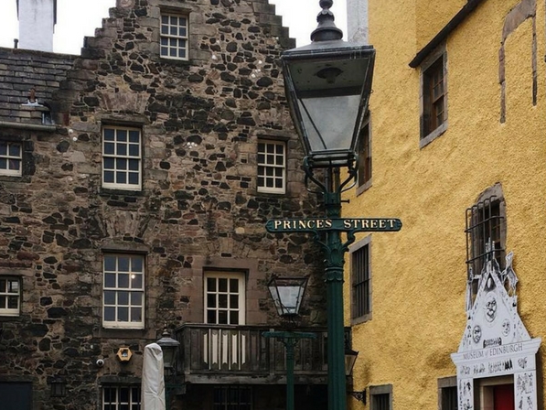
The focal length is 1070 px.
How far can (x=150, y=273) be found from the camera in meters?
19.1

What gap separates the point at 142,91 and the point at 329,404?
46.8ft

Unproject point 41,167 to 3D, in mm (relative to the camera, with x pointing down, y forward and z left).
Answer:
(-667, 18888, 4068)

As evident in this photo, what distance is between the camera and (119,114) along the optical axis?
19.4m

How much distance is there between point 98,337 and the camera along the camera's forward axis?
18599mm

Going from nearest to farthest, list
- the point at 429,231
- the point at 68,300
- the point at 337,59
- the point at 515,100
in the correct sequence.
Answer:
the point at 337,59
the point at 515,100
the point at 429,231
the point at 68,300

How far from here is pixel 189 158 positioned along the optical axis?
19709 millimetres

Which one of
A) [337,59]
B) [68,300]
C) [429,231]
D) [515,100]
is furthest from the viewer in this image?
[68,300]

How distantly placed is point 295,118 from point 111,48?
46.3 ft

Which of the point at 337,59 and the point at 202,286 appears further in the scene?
the point at 202,286

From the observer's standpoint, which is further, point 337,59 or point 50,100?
point 50,100

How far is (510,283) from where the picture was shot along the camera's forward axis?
1254 cm

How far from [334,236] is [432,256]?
9267 millimetres

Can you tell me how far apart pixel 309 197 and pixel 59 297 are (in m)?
4.99

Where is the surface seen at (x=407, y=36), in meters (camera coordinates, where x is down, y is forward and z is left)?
(-2.59, 16.45, -2.06)

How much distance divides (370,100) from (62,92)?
553 centimetres

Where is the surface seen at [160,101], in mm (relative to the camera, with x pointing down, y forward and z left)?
(-1902, 19681, 2061)

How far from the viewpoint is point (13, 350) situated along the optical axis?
18.1m

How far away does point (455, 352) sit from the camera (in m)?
14.1

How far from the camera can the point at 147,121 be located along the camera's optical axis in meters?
19.5

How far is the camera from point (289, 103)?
19.9 feet

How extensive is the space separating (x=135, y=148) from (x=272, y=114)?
2675mm
